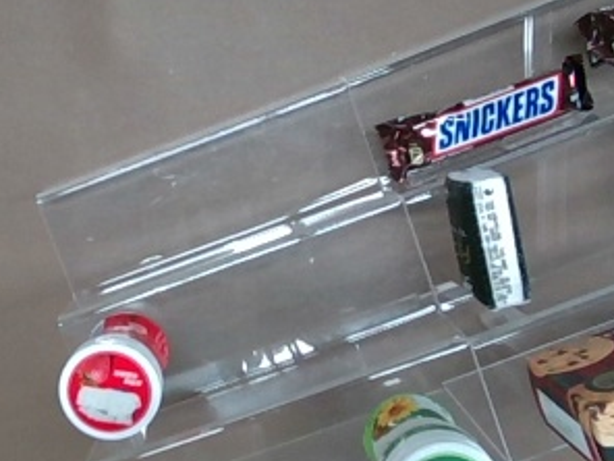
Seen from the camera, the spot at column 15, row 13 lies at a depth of 55.0 cm.
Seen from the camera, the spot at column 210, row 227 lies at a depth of 57.4 cm.
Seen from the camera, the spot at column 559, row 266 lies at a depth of 59.7 cm.
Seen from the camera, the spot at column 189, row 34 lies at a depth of 56.0 cm.
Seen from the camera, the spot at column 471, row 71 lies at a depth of 57.5 cm.
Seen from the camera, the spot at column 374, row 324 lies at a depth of 59.3 cm.
